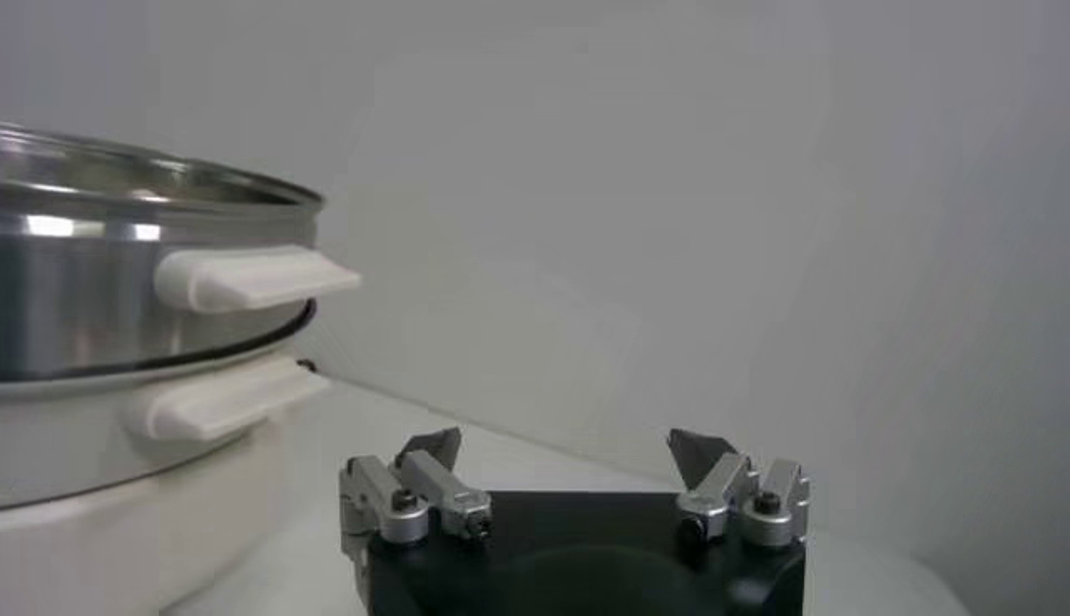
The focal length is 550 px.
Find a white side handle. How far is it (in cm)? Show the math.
Pixel: (253, 275)
Opposite edges: (154, 284), (358, 274)
Span in the image = √((358 − 154)² + (284 − 274)²) = 204 px
Actual span ≈ 9.5 cm
Distance from the camera = focal length × actual span ÷ span in the image = 550 × 9.5 ÷ 204 = 25.6 cm
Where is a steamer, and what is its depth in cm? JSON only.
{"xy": [117, 302], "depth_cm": 21.6}
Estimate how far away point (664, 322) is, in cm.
52.9
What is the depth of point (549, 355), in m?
0.564
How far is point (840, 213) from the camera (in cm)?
47.5
